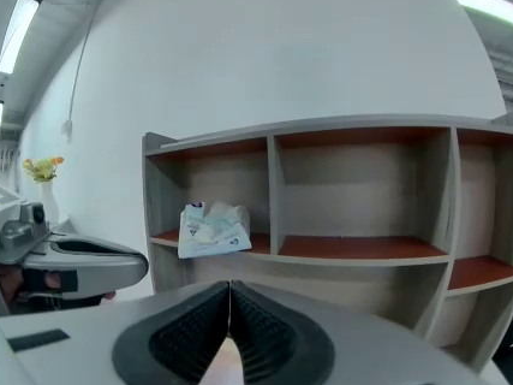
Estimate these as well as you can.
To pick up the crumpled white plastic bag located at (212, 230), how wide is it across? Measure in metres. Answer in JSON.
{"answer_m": 0.131}
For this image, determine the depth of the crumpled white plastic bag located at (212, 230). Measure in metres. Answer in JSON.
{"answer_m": 0.341}
